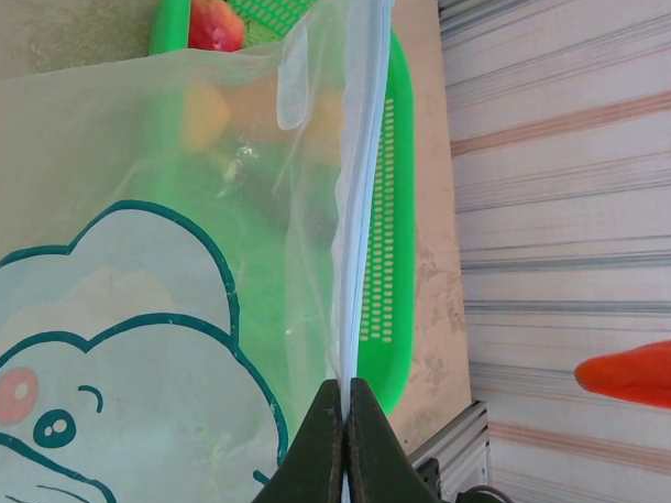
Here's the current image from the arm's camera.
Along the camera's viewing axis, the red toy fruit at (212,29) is 31 centimeters out.
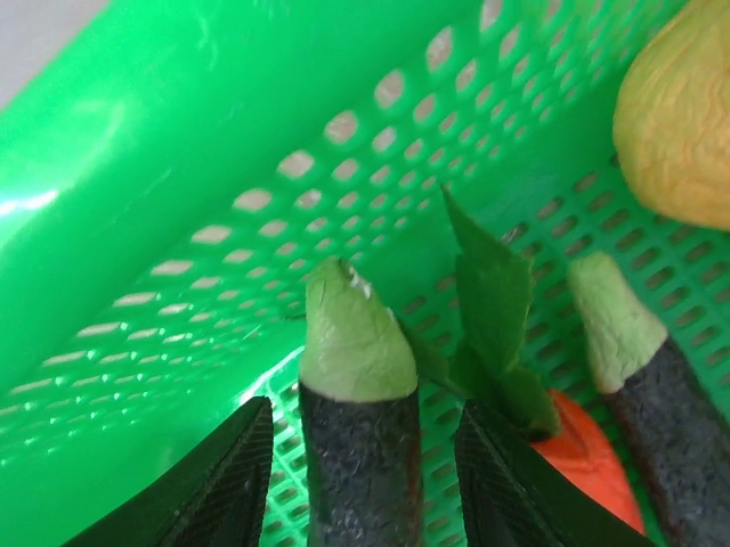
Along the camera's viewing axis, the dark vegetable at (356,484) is 9 centimeters out.
